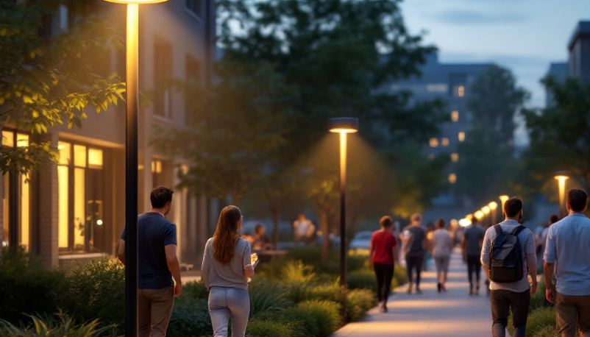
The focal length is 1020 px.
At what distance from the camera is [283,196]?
28.2 meters

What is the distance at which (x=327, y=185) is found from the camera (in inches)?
1225

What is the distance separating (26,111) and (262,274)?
12.5m

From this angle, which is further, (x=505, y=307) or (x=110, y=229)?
(x=110, y=229)

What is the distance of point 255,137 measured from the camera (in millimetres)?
25277

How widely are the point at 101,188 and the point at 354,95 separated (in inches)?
518

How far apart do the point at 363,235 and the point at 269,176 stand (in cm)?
3453

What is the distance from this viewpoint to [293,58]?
36708 mm

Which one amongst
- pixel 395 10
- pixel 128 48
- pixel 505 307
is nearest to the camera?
pixel 128 48

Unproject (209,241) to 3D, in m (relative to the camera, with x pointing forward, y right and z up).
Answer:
(10.56, -0.89, -0.76)

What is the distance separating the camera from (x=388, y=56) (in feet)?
134

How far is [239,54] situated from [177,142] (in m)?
11.3

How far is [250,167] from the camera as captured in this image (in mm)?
25653

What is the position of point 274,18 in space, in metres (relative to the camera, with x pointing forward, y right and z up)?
(36.94, -0.72, 5.42)

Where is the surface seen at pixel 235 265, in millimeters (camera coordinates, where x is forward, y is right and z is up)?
(10169, -591, -967)

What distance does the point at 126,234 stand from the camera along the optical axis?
344 inches

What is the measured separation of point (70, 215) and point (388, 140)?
121 feet

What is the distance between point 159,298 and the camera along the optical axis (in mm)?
9794

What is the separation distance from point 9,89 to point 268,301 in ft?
23.9

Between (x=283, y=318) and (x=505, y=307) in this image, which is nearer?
(x=505, y=307)

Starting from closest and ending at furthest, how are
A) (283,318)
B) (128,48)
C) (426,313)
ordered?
1. (128,48)
2. (283,318)
3. (426,313)

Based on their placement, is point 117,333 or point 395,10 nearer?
point 117,333

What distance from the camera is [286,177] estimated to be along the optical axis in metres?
27.4
